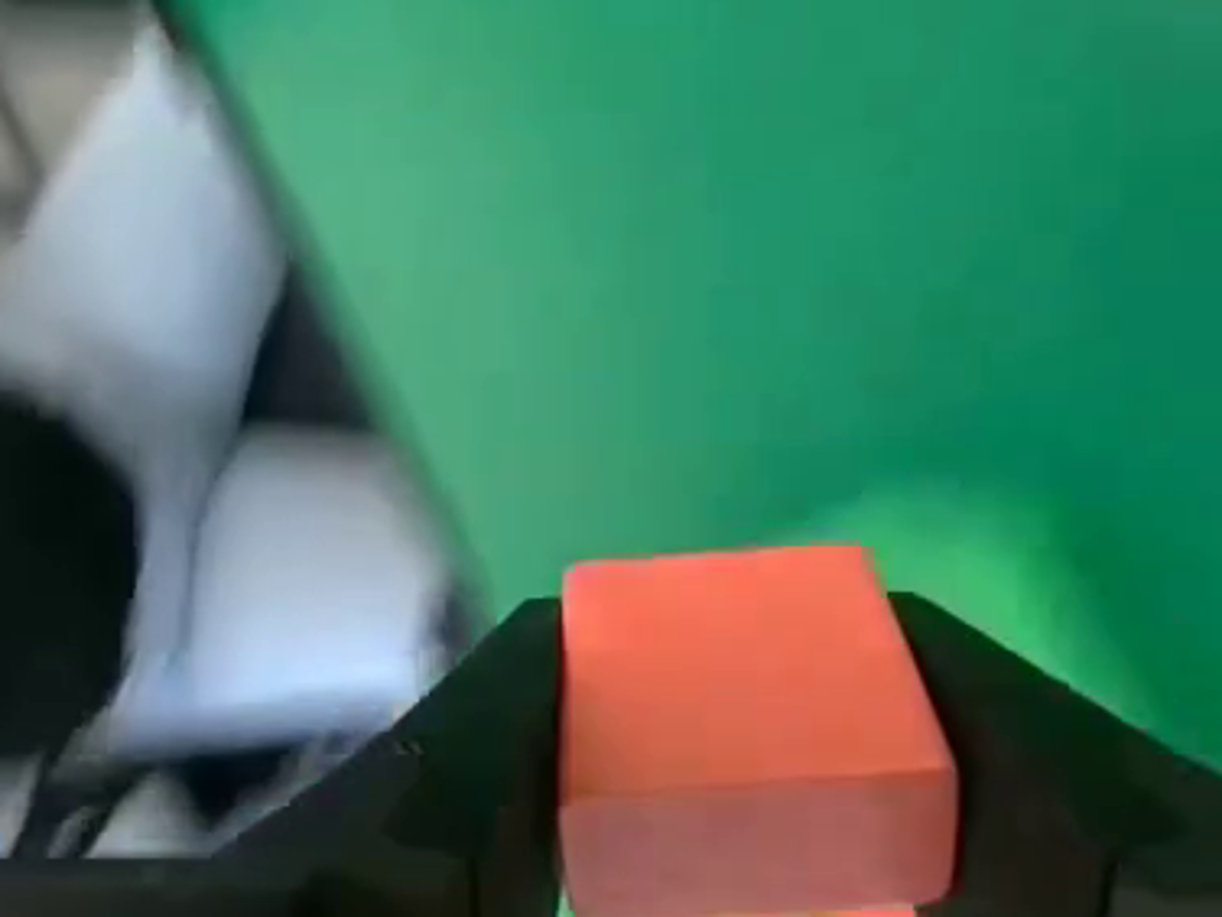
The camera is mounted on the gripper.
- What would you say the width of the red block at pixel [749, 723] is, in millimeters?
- 29 millimeters
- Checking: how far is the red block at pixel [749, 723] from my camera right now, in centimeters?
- 8.1 centimeters
